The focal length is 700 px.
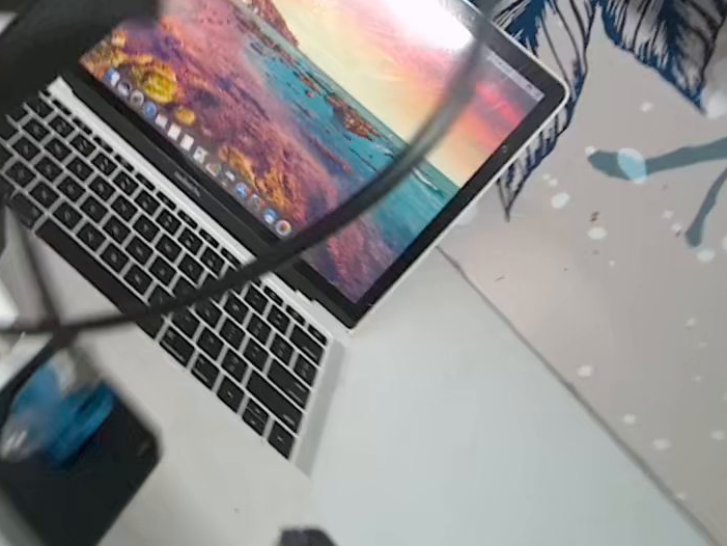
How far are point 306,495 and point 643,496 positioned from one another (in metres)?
0.36

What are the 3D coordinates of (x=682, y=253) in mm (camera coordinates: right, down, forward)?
(241, -22, 697)

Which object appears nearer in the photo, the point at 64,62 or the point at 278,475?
the point at 64,62

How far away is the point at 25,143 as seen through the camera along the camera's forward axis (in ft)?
1.35

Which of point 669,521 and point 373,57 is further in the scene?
point 669,521

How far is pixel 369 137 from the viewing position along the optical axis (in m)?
0.49

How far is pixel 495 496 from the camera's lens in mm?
568

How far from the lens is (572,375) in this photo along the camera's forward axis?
0.76m

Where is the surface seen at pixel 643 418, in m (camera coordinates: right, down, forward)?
(0.224, 0.111, 0.758)

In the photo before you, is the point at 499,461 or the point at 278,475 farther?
the point at 499,461

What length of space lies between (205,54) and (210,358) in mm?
191

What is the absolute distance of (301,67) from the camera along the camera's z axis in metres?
0.47

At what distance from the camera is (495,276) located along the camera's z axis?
74.4cm

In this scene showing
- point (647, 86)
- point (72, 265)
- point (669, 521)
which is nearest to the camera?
point (72, 265)

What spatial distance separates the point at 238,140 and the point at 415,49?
0.413ft

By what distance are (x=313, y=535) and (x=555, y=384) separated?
0.63 metres

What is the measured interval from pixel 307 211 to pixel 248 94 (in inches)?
3.37

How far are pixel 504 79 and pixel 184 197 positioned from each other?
0.716 ft

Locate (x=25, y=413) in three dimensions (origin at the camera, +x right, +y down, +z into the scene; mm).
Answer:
(-64, 27, 127)

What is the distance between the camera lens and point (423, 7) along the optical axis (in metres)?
0.47

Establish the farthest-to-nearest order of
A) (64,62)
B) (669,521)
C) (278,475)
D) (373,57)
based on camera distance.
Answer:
(669,521) → (373,57) → (278,475) → (64,62)

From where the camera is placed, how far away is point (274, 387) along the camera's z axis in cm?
46.3

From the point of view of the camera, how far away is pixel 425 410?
1.849ft
